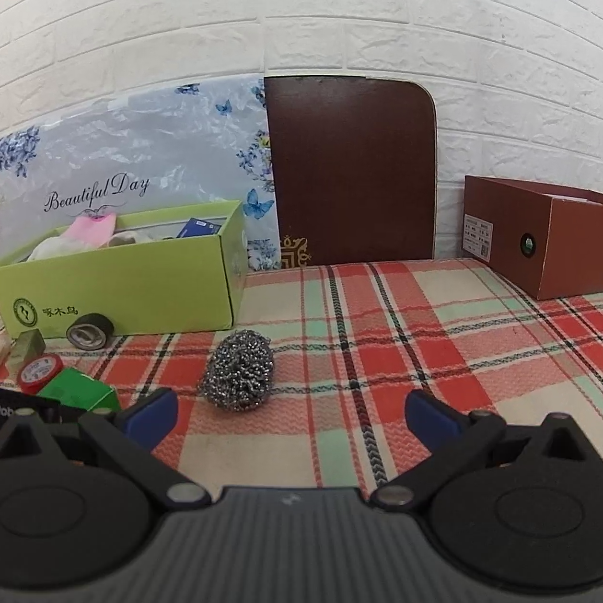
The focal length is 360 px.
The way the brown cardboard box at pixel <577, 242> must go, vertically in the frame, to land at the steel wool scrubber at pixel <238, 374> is down.
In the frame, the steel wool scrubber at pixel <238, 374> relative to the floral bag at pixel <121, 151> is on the right.
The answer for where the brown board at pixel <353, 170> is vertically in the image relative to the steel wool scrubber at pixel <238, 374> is up.
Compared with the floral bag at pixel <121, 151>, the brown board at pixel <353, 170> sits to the right in the photo.
